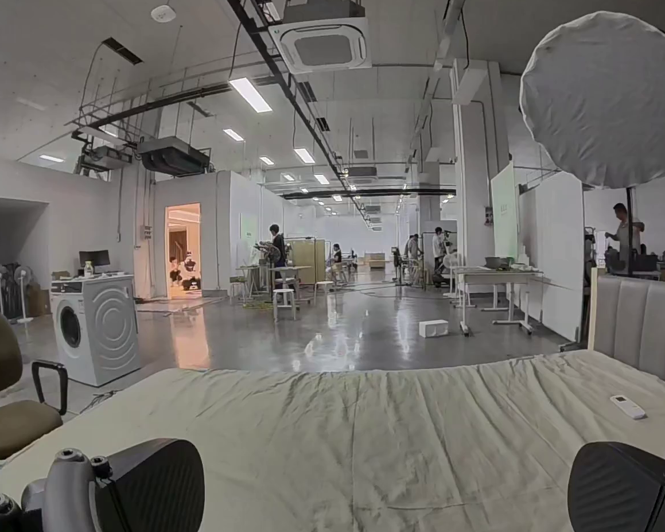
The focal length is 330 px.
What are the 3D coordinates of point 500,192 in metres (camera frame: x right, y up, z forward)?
(2.413, 1.111, 4.262)

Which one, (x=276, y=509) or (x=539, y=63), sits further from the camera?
(x=539, y=63)

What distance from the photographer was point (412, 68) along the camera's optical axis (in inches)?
242.48

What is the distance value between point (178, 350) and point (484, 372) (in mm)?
3359

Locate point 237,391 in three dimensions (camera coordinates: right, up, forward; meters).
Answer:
(-0.350, -0.437, 1.084)

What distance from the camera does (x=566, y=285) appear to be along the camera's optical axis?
2705mm

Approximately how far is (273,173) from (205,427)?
823.4 centimetres

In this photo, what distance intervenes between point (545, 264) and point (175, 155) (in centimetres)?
719.5

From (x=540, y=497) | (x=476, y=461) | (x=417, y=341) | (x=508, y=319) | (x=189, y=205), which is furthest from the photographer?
(x=189, y=205)

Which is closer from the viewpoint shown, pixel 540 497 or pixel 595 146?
pixel 540 497

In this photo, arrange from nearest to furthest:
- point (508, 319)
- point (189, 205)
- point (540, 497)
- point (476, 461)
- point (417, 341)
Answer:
point (540, 497) < point (476, 461) < point (417, 341) < point (508, 319) < point (189, 205)

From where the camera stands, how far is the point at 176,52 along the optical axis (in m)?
5.245

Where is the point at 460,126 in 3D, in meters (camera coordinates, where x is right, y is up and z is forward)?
(2.474, 2.860, 5.862)

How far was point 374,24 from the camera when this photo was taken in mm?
4947

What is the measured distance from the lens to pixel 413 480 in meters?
0.557

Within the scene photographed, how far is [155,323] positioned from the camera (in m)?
4.808

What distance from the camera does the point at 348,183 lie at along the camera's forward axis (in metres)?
8.206

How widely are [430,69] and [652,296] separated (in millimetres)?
7009

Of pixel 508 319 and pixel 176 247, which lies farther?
pixel 176 247

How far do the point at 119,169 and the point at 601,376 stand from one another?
9.073 m

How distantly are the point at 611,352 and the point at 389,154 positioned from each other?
807.1 centimetres

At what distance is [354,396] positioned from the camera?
1.020m

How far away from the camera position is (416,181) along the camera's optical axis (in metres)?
7.861
